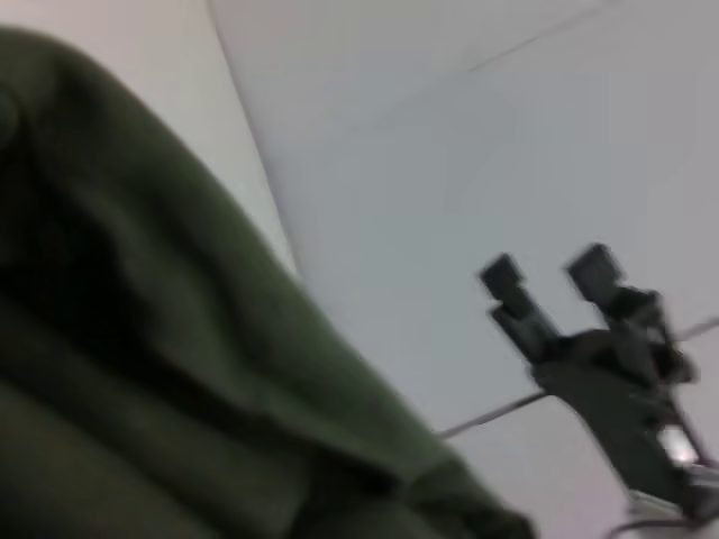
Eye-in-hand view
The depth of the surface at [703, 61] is 75.7 centimetres.
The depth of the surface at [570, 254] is 72.0 centimetres.
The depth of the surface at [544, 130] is 77.9 centimetres.
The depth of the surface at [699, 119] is 73.4 centimetres.
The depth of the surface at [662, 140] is 73.7 centimetres.
